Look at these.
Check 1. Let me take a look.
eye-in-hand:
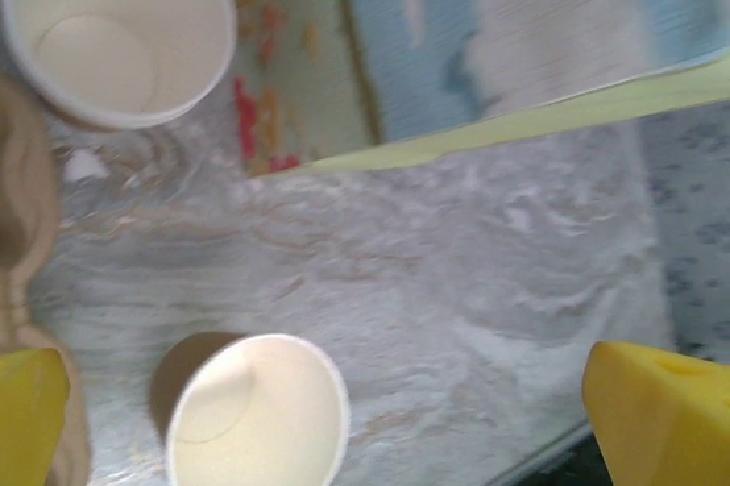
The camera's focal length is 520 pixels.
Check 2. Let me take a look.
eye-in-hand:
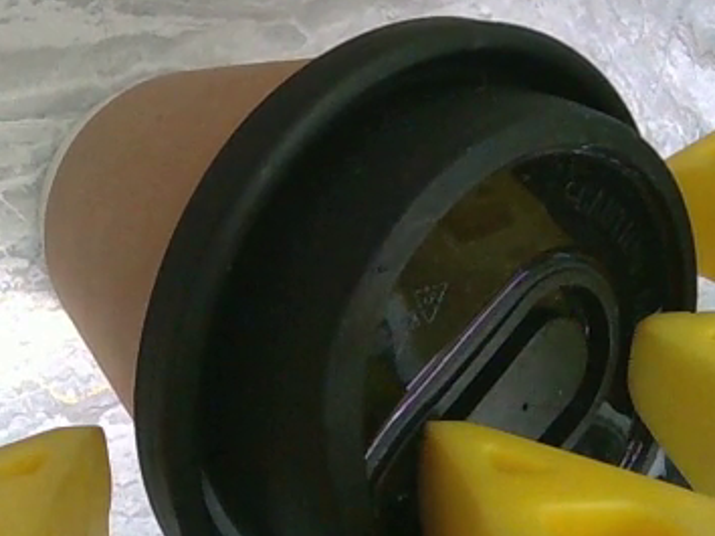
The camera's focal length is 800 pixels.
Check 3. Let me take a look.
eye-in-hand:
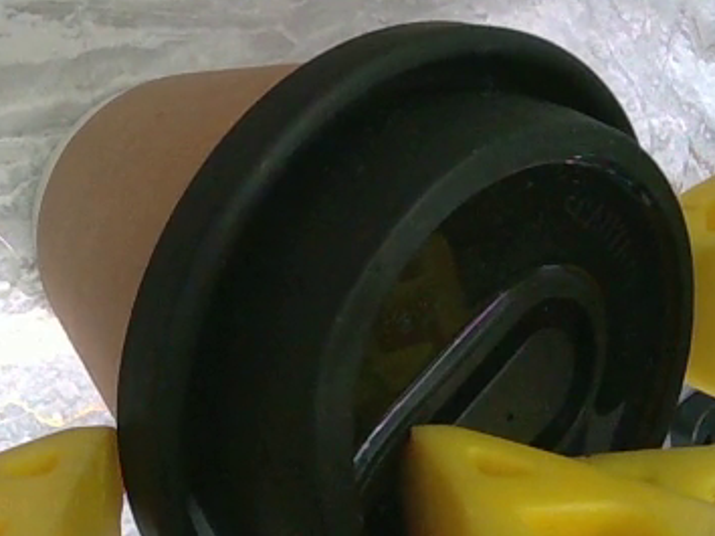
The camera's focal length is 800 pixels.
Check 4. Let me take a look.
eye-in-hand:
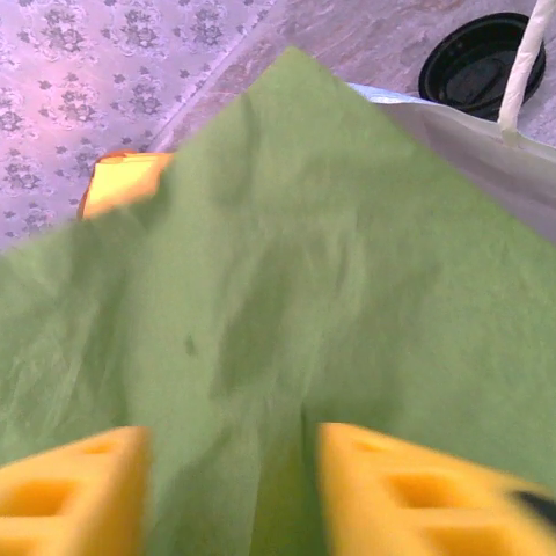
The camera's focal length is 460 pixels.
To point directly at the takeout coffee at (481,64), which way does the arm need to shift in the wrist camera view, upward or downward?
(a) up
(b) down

a

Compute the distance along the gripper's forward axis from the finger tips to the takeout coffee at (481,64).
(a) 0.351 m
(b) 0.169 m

a

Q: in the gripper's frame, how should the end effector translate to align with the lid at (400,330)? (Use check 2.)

right 0.016 m, up 0.017 m

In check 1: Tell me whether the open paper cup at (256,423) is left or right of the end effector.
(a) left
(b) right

a

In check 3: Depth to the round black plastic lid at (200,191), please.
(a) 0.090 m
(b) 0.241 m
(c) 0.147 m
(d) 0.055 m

a

